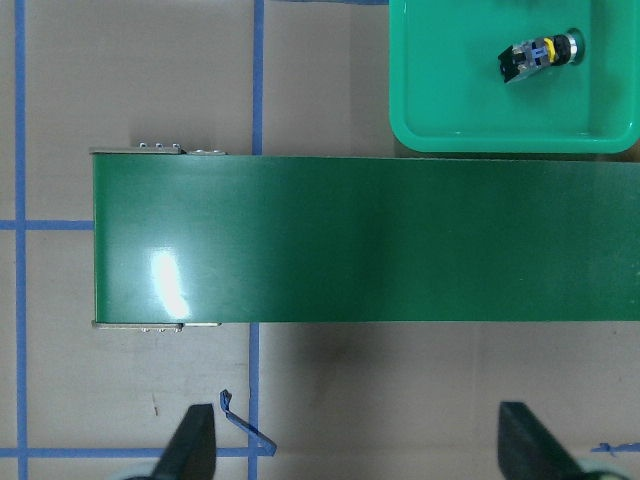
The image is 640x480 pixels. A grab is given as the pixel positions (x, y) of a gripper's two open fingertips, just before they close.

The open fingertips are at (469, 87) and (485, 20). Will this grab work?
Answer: No

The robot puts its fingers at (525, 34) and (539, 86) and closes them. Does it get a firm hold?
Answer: Yes

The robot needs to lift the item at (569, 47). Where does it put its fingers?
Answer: [[530, 35], [542, 82]]

